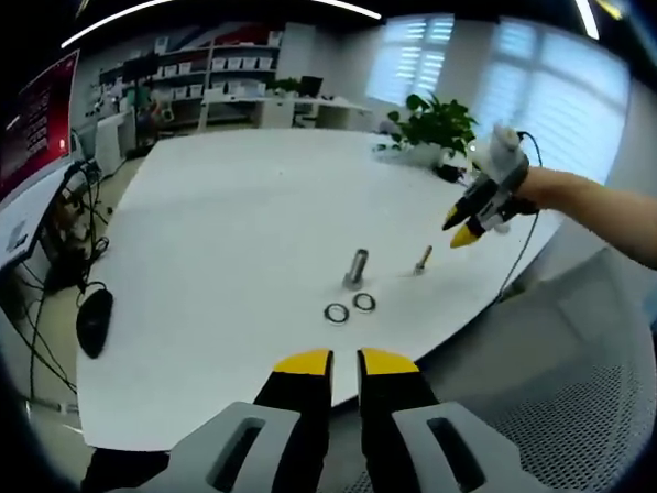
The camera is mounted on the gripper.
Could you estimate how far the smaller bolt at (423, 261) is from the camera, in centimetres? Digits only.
39.3

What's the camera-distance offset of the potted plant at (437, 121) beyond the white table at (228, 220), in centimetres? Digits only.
35.4

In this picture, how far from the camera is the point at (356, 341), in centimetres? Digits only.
28.8

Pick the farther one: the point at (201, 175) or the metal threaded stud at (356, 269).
point at (201, 175)

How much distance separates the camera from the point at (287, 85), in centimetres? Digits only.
282.0

